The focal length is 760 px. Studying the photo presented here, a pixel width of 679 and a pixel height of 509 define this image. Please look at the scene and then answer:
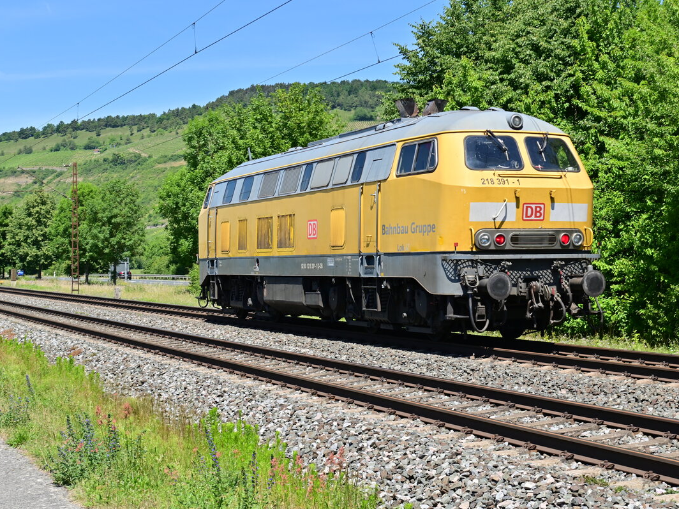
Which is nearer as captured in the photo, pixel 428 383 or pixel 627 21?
pixel 428 383

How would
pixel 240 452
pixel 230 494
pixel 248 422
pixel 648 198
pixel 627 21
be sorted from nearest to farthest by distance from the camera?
pixel 230 494 < pixel 240 452 < pixel 248 422 < pixel 648 198 < pixel 627 21

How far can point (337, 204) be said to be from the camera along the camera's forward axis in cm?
1643

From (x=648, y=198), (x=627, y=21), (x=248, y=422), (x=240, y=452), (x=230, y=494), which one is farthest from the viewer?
(x=627, y=21)

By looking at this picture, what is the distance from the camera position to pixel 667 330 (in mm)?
15616

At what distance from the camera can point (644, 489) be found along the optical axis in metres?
6.04

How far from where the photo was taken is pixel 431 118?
14448mm

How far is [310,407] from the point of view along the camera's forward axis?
32.7 ft

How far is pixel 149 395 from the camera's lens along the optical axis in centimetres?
1191

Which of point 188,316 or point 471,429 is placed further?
point 188,316

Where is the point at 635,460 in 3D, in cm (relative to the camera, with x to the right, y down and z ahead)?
(253, 176, 646)

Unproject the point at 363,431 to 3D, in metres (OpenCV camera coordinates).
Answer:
(0.27, 1.97, 8.50)

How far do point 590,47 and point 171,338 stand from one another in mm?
13455

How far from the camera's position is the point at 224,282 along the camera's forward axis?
23.1 meters

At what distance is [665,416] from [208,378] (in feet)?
23.4

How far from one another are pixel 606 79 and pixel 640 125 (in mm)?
4019

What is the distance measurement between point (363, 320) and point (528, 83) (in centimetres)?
1110

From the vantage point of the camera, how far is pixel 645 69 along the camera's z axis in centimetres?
1722

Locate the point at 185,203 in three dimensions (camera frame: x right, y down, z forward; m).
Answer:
(-11.58, -3.81, 57.65)

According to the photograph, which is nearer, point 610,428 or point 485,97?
point 610,428

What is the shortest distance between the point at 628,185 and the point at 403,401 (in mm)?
10077

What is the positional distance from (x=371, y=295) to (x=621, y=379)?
245 inches

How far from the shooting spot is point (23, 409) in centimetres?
998
